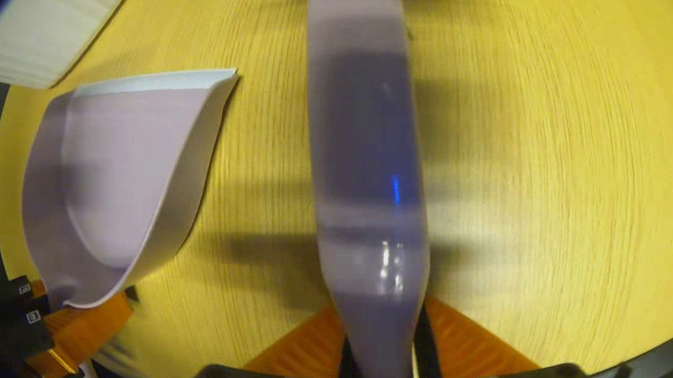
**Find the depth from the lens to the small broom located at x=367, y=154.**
about 0.084 m

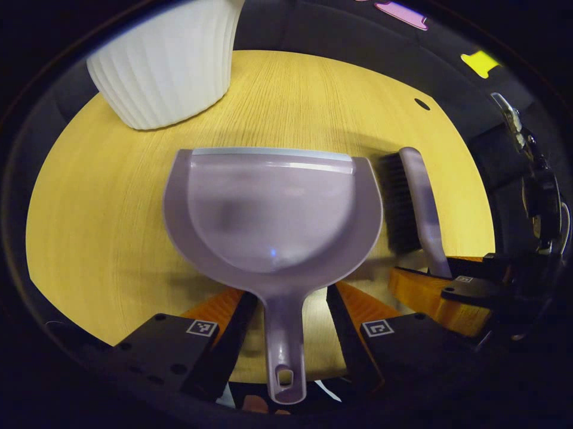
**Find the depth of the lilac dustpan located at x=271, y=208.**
about 0.139 m

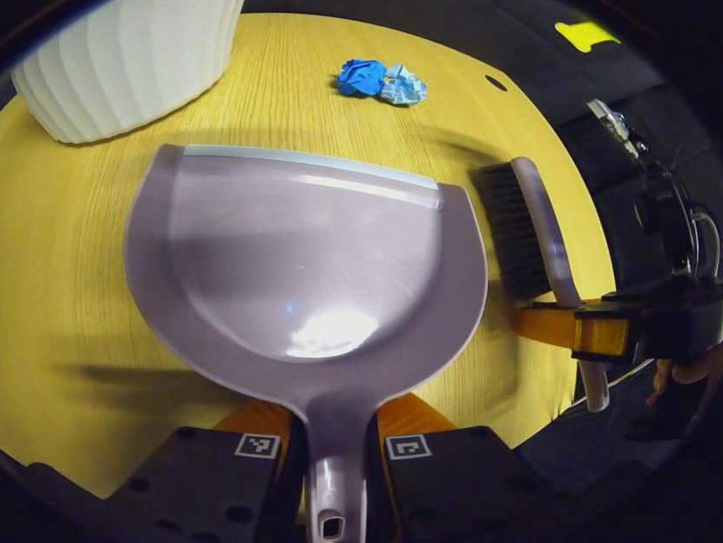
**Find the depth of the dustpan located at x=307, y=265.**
about 0.146 m

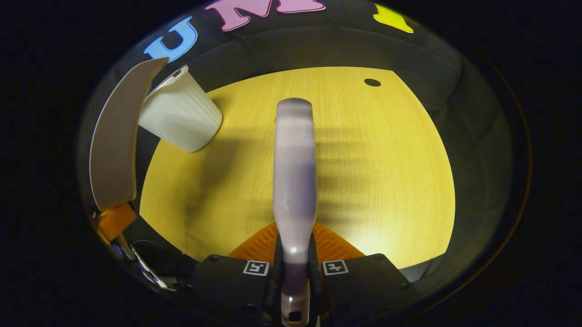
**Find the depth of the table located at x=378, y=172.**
about 0.195 m

